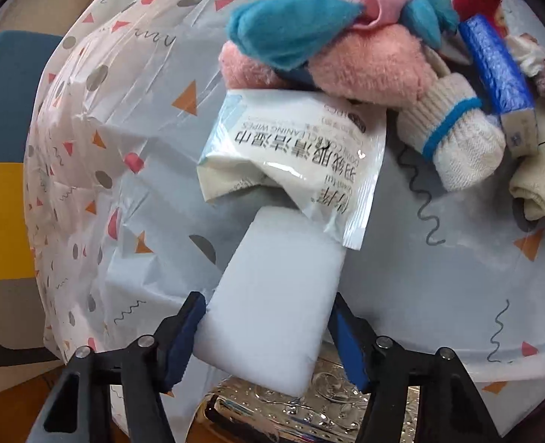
What's the distance from my viewpoint to the gold embossed tissue box located at column 303, row 415?
A: 2.9 in
B: 1.3 in
C: 1.9 in
D: 4.2 in
A
how much behind the pink fuzzy sock located at column 363, row 70 is the surface at column 89, row 129
A: 3.4 in
B: 1.6 in
C: 0.8 in
A
camera to the surface at column 419, row 241 distance pls
A: 2.3 in
B: 4.8 in
C: 10.0 in
D: 1.1 in
B
Camera distance of the white sponge block located at column 281, row 291?
A: 3.9 in
B: 1.1 in
C: 2.1 in
D: 7.2 in
A
Which is at less depth: the surface at column 138, row 76 or the surface at column 400, row 341?
A: the surface at column 400, row 341
B: the surface at column 138, row 76
A
